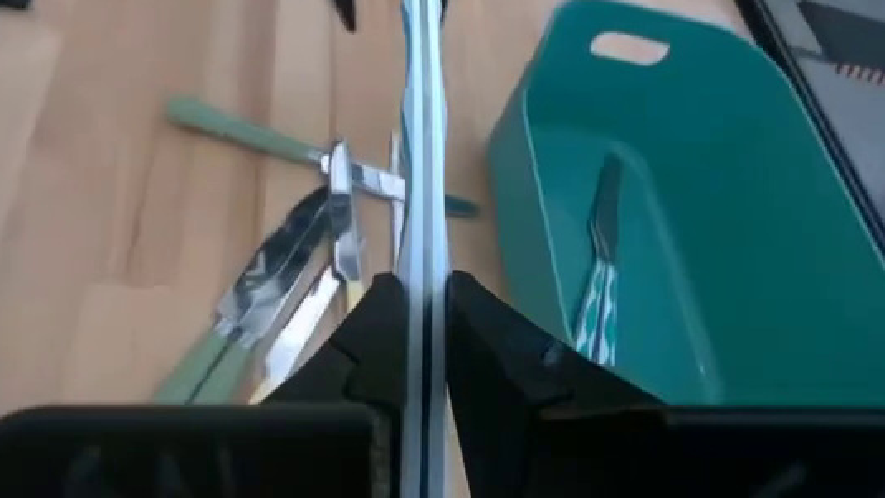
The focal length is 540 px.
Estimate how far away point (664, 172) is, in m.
0.423
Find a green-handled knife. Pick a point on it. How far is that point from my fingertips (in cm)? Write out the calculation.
Where the fingertips would meet: at (421, 293), depth ~ 10.9 cm
Green-handled knife: at (202, 381), depth ~ 27.0 cm
Ahead = object depth - fingertip depth = 27.0 - 10.9 = 16.1 cm
Right of the fingertips ~ -9.5 cm
Down from the fingertips ~ 7.2 cm
Distance = sqrt(ahead**2 + right**2 + down**2) = sqrt(16.1**2 + (-9.5)**2 + 7.2**2) = 20.0 cm
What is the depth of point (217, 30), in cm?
38.4
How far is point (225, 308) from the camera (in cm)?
29.3
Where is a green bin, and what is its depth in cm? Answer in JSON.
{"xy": [756, 293], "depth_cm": 35.5}
